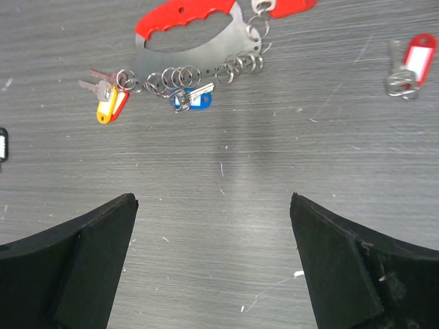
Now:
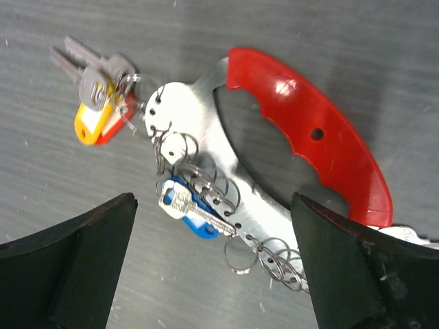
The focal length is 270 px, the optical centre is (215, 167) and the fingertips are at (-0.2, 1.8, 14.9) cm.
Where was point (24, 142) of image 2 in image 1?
[67, 136]
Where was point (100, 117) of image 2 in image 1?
[111, 103]
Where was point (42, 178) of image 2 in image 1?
[78, 156]
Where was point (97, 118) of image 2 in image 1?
[109, 105]
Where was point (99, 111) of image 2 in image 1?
[110, 100]
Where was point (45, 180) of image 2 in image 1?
[80, 157]
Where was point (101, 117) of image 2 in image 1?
[111, 103]
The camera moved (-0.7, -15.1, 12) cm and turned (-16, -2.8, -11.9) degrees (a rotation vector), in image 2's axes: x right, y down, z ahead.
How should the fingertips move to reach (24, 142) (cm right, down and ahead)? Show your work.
Same point in image 1: (67, 136)
Lens distortion: small
Without the rotation = (67, 136) rotated by (16, 2.8, 11.9) degrees = (89, 26)
Disparity in y = 26 - 142 = -116 px
Pixels from centre = 26 - 167 = -141 px
Depth = (focal length · move down - pixels from centre · move ahead) / disparity = (270 · (-15.1) - (-141) · 12) / (-116) = (-4077 - (-1692)) / (-116) = -2385 / (-116) = 20.6 cm
Right of the camera ≈ -14.8 cm
Down from the camera ≈ -1.9 cm
Offset = (right, down, depth) - fingertips = (-14.8, -1.9, 20.6) - (-0.2, 1.8, 14.9) = (-14.6, -3.7, 5.7) cm
Between the fingers? no
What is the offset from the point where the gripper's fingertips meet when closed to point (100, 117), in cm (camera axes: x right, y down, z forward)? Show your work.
Same point in image 1: (111, 103)
Lens distortion: small
Without the rotation = (111, 103) rotated by (16, 2.8, 11.9) degrees = (139, -4)
Disparity in y = -4 - 117 = -121 px
Pixels from centre = -4 - 167 = -171 px
Depth = (focal length · move down - pixels from centre · move ahead) / disparity = (270 · (-15.1) - (-171) · 12) / (-121) = (-4077 - (-2052)) / (-121) = -2025 / (-121) = 16.7 cm
Right of the camera = (x - centre x) · depth / focal length = (100 - 215) · 16.7 / 270 = -7.1 cm
Down from the camera = (y - centre y) · depth / focal length = (117 - 167) · 16.7 / 270 = -3.1 cm
Offset = (right, down, depth) - fingertips = (-7.1, -3.1, 16.7) - (-0.2, 1.8, 14.9) = (-6.9, -4.9, 1.8) cm
Between the fingers? no
